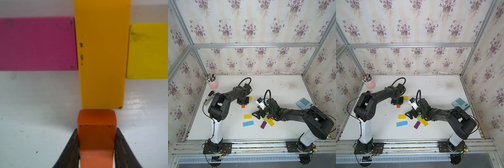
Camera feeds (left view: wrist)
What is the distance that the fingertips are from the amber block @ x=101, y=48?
7.4 centimetres
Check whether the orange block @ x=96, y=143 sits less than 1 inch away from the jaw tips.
yes
